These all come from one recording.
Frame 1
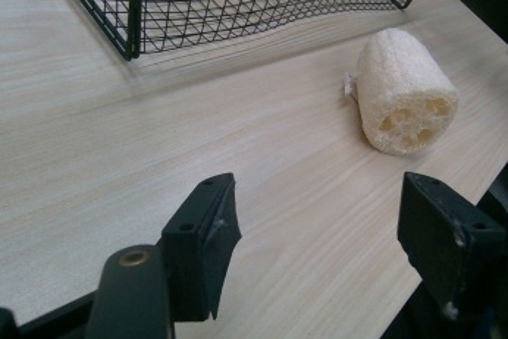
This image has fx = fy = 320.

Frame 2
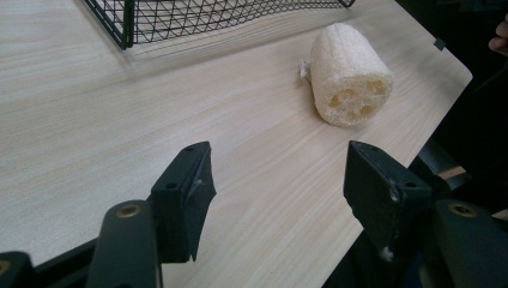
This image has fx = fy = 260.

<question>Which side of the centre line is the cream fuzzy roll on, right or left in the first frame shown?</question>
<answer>right</answer>
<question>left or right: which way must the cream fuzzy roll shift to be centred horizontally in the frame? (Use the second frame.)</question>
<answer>left</answer>
